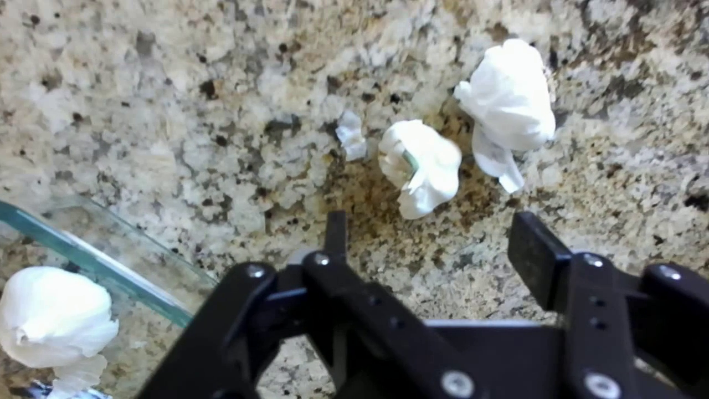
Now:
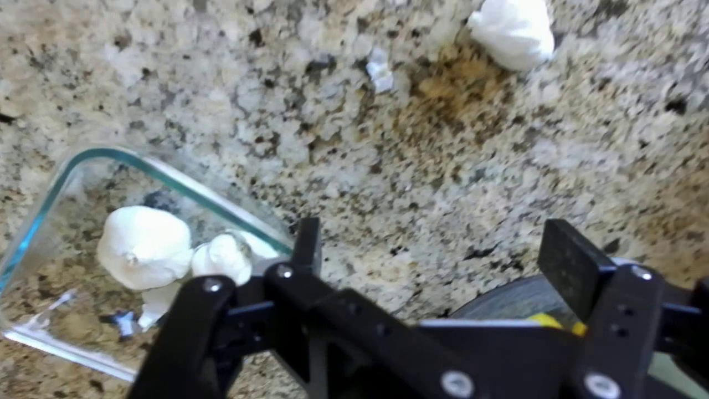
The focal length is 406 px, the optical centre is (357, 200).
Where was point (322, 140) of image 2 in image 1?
[281, 208]
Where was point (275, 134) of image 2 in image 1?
[226, 197]
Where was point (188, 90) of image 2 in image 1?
[126, 141]
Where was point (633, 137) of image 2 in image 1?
[647, 231]
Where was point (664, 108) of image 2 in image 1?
[684, 203]
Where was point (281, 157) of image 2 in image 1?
[233, 223]
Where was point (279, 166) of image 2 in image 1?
[230, 233]
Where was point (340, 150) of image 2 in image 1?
[302, 221]
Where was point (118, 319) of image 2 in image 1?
[33, 391]
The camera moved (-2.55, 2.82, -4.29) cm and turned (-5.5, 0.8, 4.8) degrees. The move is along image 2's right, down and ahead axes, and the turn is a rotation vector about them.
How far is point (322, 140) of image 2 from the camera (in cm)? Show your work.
Match in image 1: (281, 208)
Lens distortion: small
Corrected for the turn = (281, 208) rotated by (5.5, -0.8, -4.8) degrees = (274, 176)
Disparity in x = 274 − 322 = -48 px
Pixels from centre = 274 − 357 = -83 px
Depth = (focal length × move right − pixels from centre × move ahead) ÷ disparity = (406 × (-2.55) − (-83) × (-4.29)) ÷ (-48) = (-1035.3 − 356.07) ÷ (-48) = -1391.37 ÷ (-48) = 29.0 cm
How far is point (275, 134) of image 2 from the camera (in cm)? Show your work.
Match in image 1: (226, 197)
Lens distortion: small
Corrected for the turn = (226, 197) rotated by (5.5, -0.8, -4.8) degrees = (218, 169)
Disparity in x = 218 − 275 = -57 px
Pixels from centre = 218 − 357 = -139 px
Depth = (focal length × move right − pixels from centre × move ahead) ÷ disparity = (406 × (-2.55) − (-139) × (-4.29)) ÷ (-57) = (-1035.3 − 596.31) ÷ (-57) = -1631.61 ÷ (-57) = 28.6 cm
